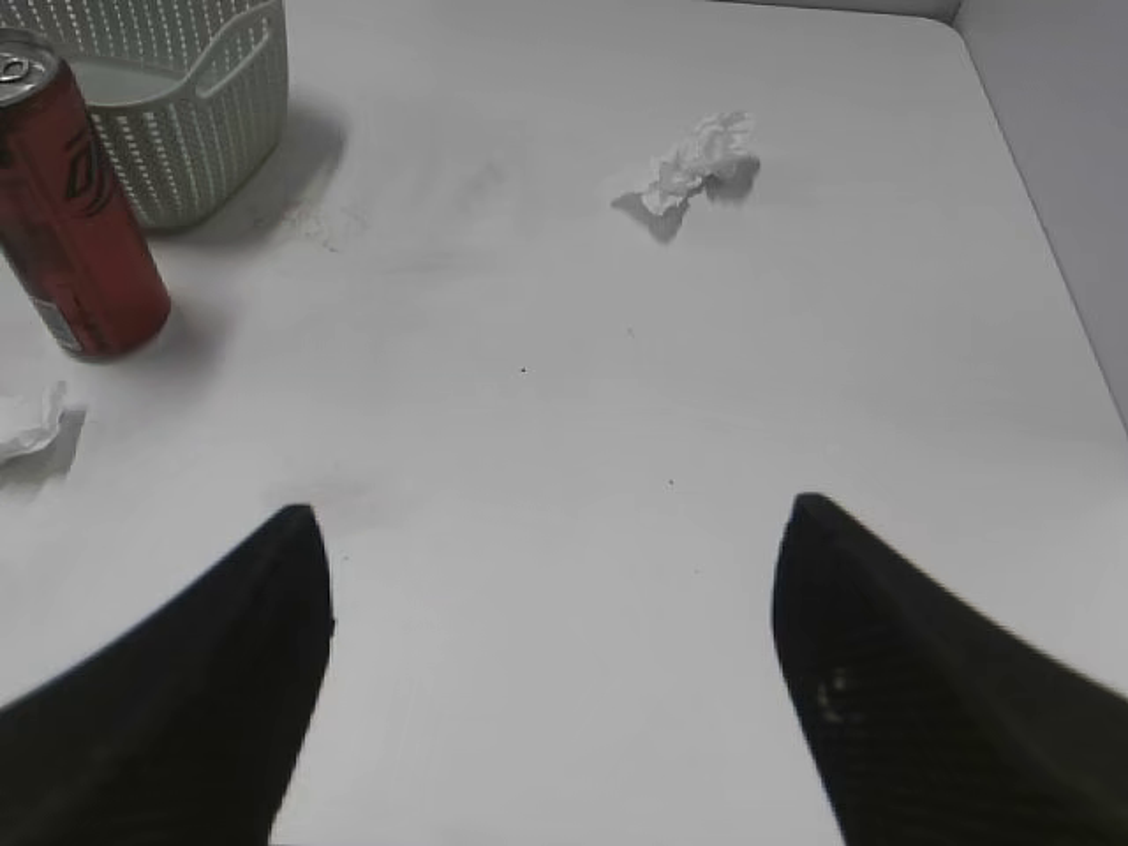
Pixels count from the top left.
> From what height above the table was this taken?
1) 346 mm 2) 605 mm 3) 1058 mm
1
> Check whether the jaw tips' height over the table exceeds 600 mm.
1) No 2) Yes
1
